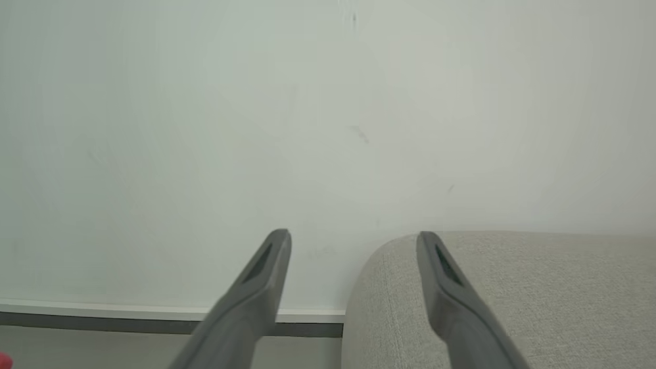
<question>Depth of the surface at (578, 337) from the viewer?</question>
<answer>From the viewpoint of this photo, the surface at (578, 337) is 21.8 centimetres away.</answer>
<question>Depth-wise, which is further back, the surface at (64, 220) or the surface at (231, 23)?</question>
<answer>Of the pair the surface at (64, 220) and the surface at (231, 23), the one farther out is the surface at (64, 220).</answer>
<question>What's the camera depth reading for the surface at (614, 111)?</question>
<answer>The z-distance from the camera to the surface at (614, 111) is 47.1 centimetres.</answer>
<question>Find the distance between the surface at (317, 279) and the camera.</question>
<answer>The distance from the camera to the surface at (317, 279) is 61.3 centimetres.</answer>
